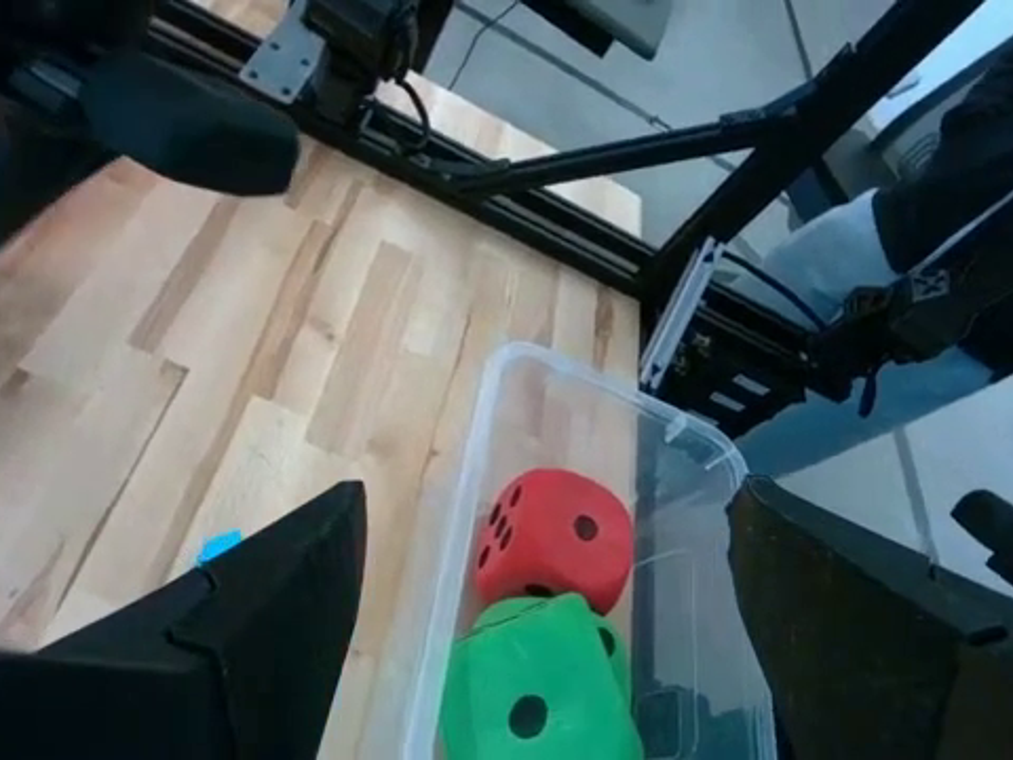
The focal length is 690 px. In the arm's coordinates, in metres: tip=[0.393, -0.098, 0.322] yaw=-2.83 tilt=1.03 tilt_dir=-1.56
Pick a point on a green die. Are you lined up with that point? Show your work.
Green die: pixel (534, 706)
Where the gripper would land if it went straight down: (220, 750)
Gap right in the image ~ 0.109 m
Gap up in the image ~ 0.009 m
Image right, in the arm's axes = (cos(yaw), sin(yaw)) = (cos(-2.83), sin(-2.83)) = (-0.952, -0.307)
Image up, in the arm's axes = (-sin(yaw), cos(yaw)) = (0.307, -0.952)
Move = gap right * image right + gap up * image up = 0.109 * (-0.952, -0.307) + 0.009 * (0.307, -0.952) = (-0.101, -0.042) m
New position = tip + move = (0.393, -0.098) + (-0.101, -0.042) = (0.292, -0.140) m
Distance to move = sqrt((-0.101)**2 + (-0.042)**2) = 0.109 m
Lined up (within 0.02 m)? 0.109 >= 0.02, so no
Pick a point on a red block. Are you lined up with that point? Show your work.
Red block: pixel (553, 547)
Where the gripper would land if it went straight down: (220, 750)
Gap right in the image ~ 0.168 m
Gap up in the image ~ 0.117 m
Image right, in the arm's axes = (cos(yaw), sin(yaw)) = (cos(-2.83), sin(-2.83)) = (-0.952, -0.307)
Image up, in the arm's axes = (-sin(yaw), cos(yaw)) = (0.307, -0.952)
Move = gap right * image right + gap up * image up = 0.168 * (-0.952, -0.307) + 0.117 * (0.307, -0.952) = (-0.124, -0.163) m
New position = tip + move = (0.393, -0.098) + (-0.124, -0.163) = (0.269, -0.261) m
Distance to move = sqrt((-0.124)**2 + (-0.163)**2) = 0.205 m
Lined up (within 0.02 m)? 0.205 >= 0.02, so no
